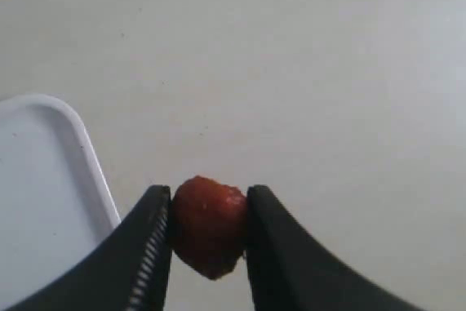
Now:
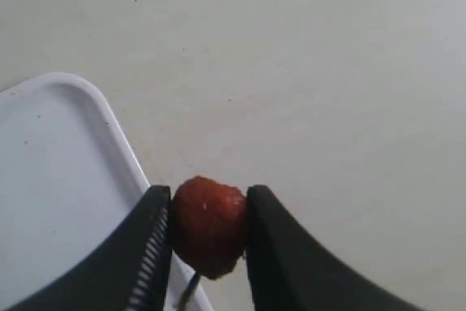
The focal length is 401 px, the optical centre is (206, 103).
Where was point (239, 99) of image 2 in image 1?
[210, 135]
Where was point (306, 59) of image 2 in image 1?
[274, 103]
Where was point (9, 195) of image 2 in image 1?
out of view
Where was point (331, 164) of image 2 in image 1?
[290, 202]
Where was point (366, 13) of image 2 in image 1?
[330, 66]
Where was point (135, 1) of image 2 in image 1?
[121, 34]
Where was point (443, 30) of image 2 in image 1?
[396, 88]
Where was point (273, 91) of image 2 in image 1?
[242, 129]
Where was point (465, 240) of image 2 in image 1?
[406, 283]
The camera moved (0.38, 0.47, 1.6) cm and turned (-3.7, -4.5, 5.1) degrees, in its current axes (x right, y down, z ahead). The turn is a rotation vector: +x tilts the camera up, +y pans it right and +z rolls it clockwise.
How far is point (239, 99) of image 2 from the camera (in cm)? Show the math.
Match in image 1: (210, 135)
Lens distortion: small
Without the rotation = (210, 135) rotated by (3.7, 4.5, -5.1) degrees = (243, 107)
Parallax in y = 107 − 99 = 8 px, too small to triangulate
Depth by eye ≈ 25.5 cm
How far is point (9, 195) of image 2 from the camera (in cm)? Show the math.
Match in image 1: out of view, so can't triangulate
Depth by eye ≈ 24.3 cm
